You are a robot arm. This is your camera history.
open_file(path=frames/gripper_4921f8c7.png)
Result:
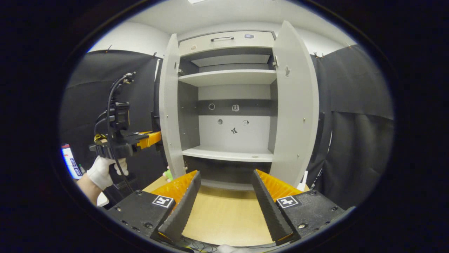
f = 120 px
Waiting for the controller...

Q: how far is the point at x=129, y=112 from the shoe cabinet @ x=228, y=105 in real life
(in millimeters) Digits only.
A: 991
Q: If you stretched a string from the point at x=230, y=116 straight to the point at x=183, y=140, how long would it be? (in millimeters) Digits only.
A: 370
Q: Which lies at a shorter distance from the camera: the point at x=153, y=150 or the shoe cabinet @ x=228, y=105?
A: shoe cabinet @ x=228, y=105
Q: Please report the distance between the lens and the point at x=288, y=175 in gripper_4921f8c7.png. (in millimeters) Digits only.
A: 254
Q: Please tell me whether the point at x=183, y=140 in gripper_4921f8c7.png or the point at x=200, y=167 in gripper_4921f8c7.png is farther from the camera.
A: point at x=200, y=167 in gripper_4921f8c7.png
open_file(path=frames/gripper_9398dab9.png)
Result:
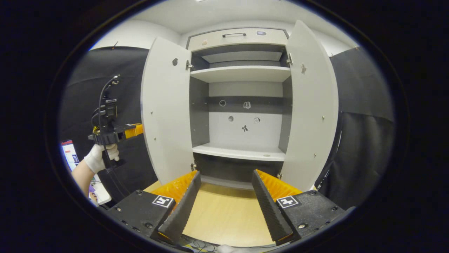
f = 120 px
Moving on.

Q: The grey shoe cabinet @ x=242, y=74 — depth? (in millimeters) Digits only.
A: 480
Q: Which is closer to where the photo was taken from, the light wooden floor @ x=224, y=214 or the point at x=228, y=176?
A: light wooden floor @ x=224, y=214
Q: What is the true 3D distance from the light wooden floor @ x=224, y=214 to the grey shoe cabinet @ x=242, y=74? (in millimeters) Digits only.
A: 830
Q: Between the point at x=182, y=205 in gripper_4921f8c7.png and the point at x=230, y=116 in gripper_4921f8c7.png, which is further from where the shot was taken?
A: point at x=230, y=116 in gripper_4921f8c7.png
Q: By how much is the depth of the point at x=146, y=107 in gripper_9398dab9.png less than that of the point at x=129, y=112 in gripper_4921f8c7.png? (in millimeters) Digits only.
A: 563
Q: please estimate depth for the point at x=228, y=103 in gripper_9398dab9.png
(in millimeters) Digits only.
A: 759
